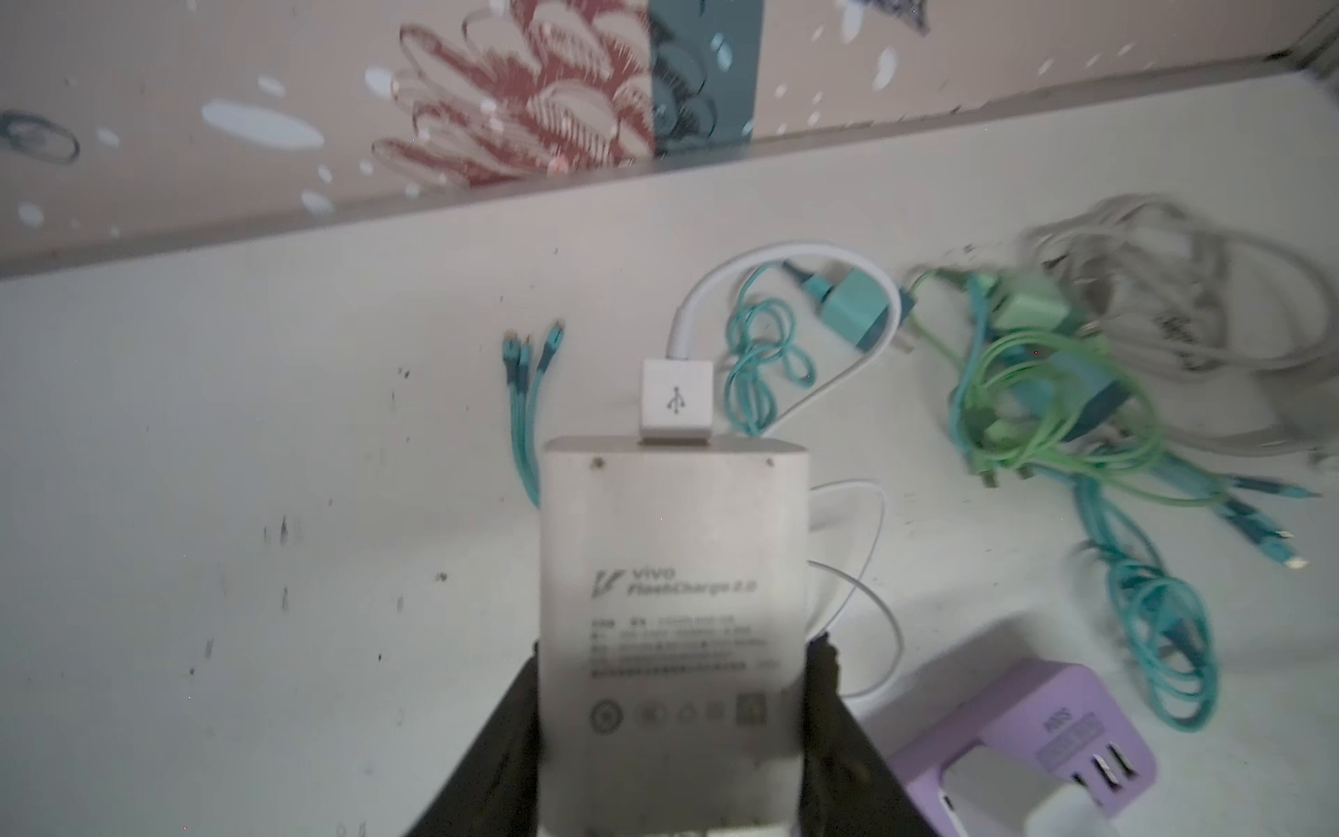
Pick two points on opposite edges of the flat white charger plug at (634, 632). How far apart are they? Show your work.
Real span ~ 4.3 cm
Opposite edges: (540, 632), (806, 632)
Span in pixels = 806 - 540 = 266 px
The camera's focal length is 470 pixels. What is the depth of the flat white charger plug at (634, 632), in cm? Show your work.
Distance from the camera = focal length * real span / span in pixels = 470 * 4.3 / 266 = 7.6 cm
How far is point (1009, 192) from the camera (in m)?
0.373
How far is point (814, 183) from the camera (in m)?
0.376
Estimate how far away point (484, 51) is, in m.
0.326
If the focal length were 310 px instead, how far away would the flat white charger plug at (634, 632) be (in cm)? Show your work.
Distance from the camera = focal length * real span / span in pixels = 310 * 4.3 / 266 = 5.0 cm
